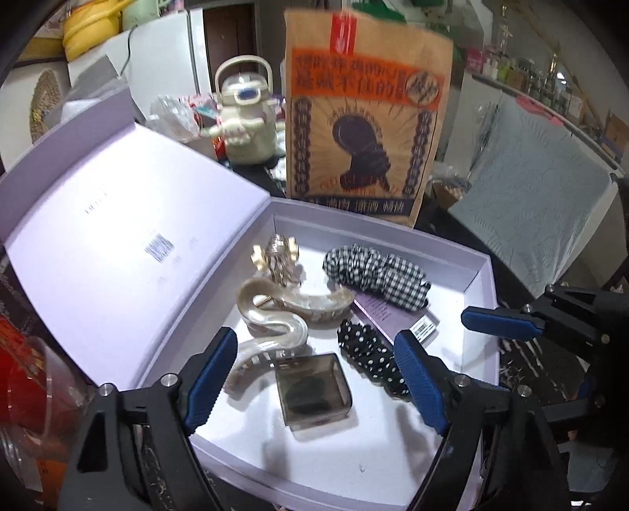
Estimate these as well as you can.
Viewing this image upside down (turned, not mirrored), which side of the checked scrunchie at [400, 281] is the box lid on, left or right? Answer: right
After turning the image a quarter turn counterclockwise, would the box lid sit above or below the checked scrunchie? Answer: below
